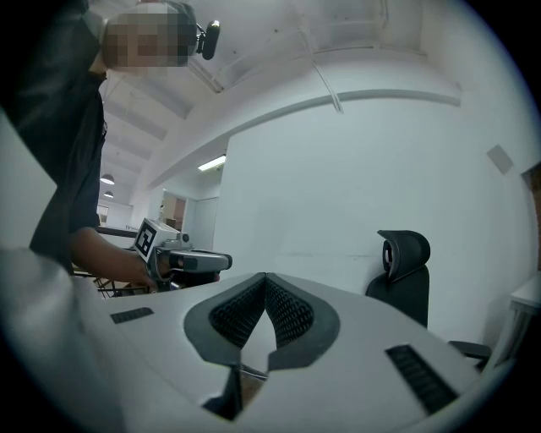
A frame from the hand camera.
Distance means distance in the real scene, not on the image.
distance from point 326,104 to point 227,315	128.2 centimetres
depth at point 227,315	6.7 centimetres
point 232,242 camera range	94.8 centimetres
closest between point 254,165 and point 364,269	point 364,269
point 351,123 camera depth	68.4 centimetres
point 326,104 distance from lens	78.8 centimetres
